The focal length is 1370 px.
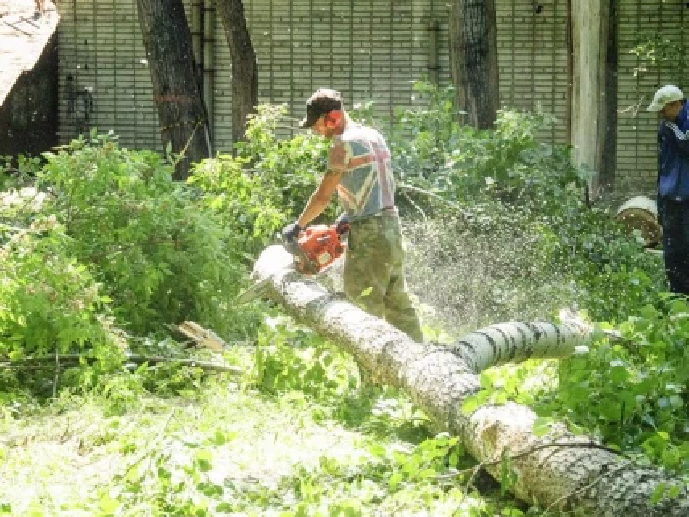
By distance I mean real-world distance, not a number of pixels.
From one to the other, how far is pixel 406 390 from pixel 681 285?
15.0 feet

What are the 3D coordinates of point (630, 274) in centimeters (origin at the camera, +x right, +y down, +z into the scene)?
(191, 11, 913)

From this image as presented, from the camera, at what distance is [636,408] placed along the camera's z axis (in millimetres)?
5994

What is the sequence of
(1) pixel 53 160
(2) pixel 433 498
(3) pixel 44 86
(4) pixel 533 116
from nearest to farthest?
(2) pixel 433 498 → (1) pixel 53 160 → (4) pixel 533 116 → (3) pixel 44 86

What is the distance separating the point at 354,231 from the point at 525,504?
3.10m

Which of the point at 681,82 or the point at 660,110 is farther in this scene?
the point at 681,82

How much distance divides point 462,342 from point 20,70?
996 cm

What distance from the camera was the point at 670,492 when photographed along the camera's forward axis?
4850 millimetres

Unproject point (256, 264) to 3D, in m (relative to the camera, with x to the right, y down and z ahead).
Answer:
(-0.64, 0.05, 10.05)

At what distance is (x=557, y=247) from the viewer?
10.9m

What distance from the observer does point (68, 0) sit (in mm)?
17939

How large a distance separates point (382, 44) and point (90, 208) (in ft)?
28.8

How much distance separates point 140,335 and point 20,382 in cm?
116

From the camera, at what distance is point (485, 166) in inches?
456

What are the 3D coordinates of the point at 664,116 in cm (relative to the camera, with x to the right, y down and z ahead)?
(255, -113, 1089)

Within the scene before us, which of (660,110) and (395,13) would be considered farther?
(395,13)

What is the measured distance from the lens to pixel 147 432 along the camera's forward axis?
7.35 metres

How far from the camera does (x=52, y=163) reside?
32.0ft

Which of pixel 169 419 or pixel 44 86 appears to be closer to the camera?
pixel 169 419

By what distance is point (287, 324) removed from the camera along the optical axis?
342 inches

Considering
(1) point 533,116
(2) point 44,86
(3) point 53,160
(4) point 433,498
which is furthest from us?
(2) point 44,86

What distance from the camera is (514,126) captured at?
11.7 metres

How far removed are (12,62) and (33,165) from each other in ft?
17.6
